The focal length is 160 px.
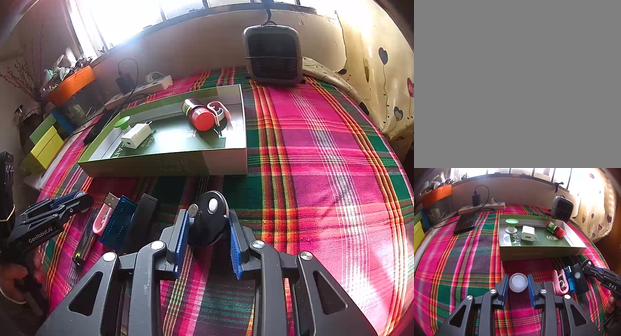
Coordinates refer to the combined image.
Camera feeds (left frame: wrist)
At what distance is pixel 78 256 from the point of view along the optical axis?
4.61 inches

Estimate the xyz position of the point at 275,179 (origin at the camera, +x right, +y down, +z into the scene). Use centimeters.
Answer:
(6.5, 1.0, 14.2)

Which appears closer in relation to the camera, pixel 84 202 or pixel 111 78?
pixel 84 202

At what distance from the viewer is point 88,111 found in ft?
1.703

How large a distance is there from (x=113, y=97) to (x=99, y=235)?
0.545 meters

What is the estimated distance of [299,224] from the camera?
10.8cm

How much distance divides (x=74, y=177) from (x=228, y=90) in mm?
330

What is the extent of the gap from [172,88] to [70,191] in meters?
0.357

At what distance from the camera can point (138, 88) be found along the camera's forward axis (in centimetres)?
43.5

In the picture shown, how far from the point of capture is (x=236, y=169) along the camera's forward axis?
15.0 centimetres

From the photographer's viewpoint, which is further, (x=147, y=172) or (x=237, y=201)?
(x=147, y=172)

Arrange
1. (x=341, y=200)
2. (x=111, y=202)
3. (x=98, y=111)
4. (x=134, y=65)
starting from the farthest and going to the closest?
(x=98, y=111) > (x=134, y=65) > (x=111, y=202) > (x=341, y=200)

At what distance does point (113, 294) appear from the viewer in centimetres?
4.4

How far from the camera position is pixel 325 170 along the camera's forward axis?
0.132m

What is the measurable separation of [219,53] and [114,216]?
50.5 centimetres

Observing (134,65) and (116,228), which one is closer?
(116,228)

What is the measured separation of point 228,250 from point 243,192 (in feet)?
0.177

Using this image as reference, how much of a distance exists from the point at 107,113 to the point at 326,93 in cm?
57.9

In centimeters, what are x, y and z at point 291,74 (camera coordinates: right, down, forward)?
(16.6, -18.5, 24.6)

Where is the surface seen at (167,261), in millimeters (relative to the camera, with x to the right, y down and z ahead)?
(-20, 46, 68)

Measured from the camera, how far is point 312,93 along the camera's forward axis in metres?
0.241

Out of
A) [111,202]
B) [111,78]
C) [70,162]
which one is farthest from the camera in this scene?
[111,78]

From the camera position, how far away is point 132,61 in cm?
45.4
